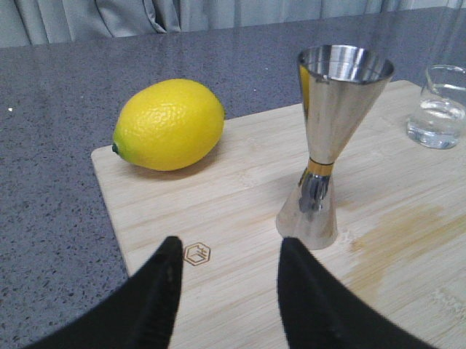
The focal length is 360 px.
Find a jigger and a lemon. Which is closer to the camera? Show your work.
Jigger: at (342, 92), depth ≈ 16.4 cm
Lemon: at (169, 126), depth ≈ 24.7 cm
Depths: 16.4 < 24.7
Closer: jigger
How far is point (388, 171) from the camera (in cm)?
29.8
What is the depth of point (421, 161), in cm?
31.1
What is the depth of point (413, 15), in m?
0.770
